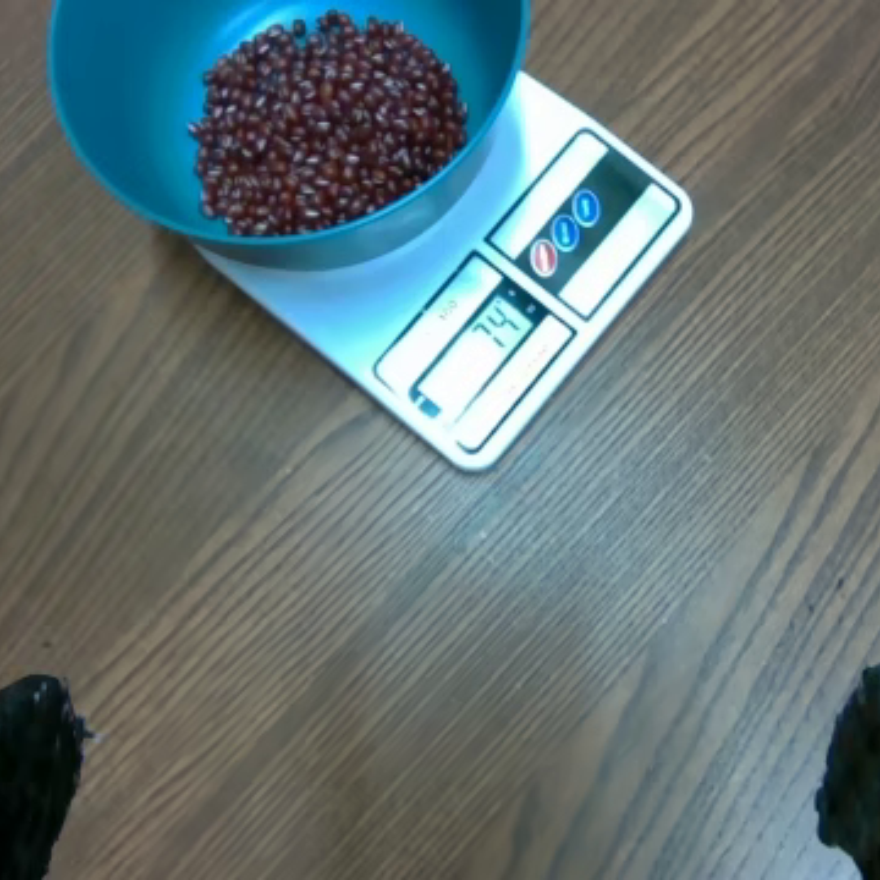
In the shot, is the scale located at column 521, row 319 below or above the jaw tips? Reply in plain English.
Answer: In the shot, the scale located at column 521, row 319 is above the jaw tips.
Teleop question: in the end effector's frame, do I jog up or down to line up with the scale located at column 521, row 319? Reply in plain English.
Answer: To aim directly at the scale located at column 521, row 319, the end effector must shift, in its own frame, down.
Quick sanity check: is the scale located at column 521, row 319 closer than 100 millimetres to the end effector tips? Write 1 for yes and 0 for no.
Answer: 0
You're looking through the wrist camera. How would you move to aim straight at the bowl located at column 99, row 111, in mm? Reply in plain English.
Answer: Adjust 133 millimetres to the left and 54 millimetres up.
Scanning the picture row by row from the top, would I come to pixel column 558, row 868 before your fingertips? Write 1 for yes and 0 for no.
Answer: 0.
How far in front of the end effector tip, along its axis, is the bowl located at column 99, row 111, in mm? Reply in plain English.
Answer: Around 238 millimetres forward.
